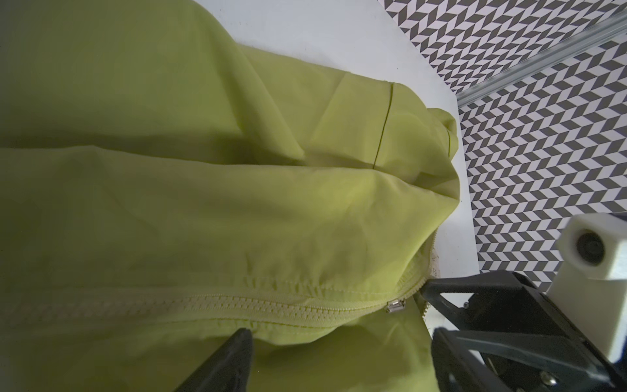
point column 296, row 123 further from lens than point column 146, row 266
Return a boolean.

true

the depth at point column 93, row 327? No need to be exact.

0.09m

dist point column 146, row 266 to point column 548, row 61? No need to be exact.

0.85m

Judging from the image, how far is point column 187, row 241 from point column 474, row 31? No need to be exact.

0.64m

